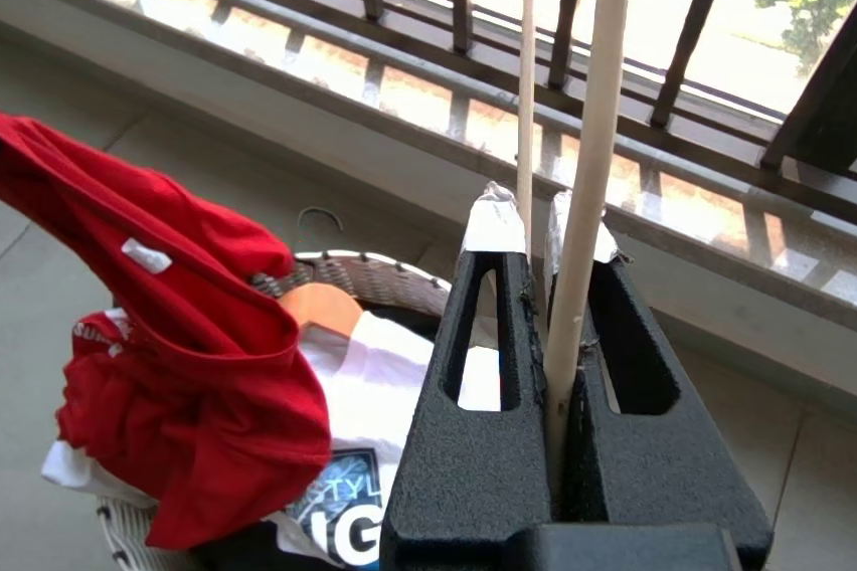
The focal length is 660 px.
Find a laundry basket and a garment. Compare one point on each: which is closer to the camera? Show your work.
Laundry basket: at (383, 280), depth ≈ 66.4 cm
Garment: at (196, 413), depth ≈ 51.7 cm
Compare the depths: 51.7 < 66.4
Closer: garment
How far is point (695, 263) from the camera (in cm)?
78.9
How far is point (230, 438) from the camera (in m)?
0.50
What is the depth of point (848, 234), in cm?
74.0
